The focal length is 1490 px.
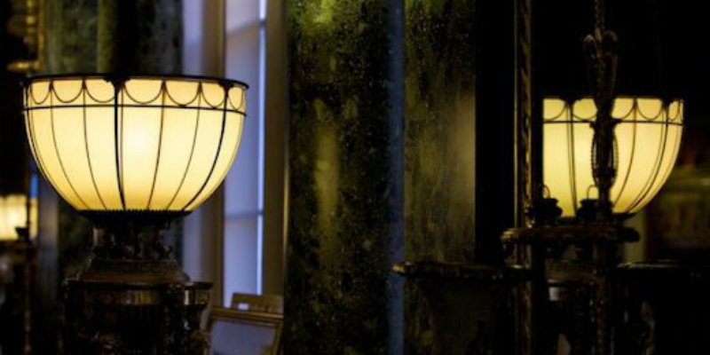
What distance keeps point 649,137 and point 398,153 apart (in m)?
1.40

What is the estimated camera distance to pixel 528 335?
2143 millimetres

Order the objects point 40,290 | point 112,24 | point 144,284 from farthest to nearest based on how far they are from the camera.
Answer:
point 40,290, point 112,24, point 144,284

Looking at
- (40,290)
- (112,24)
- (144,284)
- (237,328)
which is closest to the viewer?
(144,284)

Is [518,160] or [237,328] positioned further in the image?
[237,328]

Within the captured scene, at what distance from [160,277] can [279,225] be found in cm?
239

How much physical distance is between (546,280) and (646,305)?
6.7 inches

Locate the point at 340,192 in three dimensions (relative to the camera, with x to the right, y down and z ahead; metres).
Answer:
(-0.04, 0.04, 3.68)

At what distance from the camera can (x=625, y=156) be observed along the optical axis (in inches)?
90.4

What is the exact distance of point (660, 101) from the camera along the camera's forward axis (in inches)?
90.7

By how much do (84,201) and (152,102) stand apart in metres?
0.24

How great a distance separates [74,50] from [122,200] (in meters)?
3.40

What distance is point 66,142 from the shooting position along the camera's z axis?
289cm

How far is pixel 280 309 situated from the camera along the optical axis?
4527mm

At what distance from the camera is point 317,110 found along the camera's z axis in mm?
3717

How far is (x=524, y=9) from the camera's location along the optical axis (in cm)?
246

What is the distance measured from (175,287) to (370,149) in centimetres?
87

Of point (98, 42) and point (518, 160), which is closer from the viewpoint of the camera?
point (518, 160)

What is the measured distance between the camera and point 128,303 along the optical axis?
2.89m

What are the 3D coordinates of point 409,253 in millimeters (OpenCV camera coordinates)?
(117, 163, 3188)

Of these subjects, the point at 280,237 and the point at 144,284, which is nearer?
the point at 144,284

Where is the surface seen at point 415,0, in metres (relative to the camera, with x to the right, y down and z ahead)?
(0.13, -0.38, 3.16)

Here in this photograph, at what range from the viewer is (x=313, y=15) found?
371 centimetres
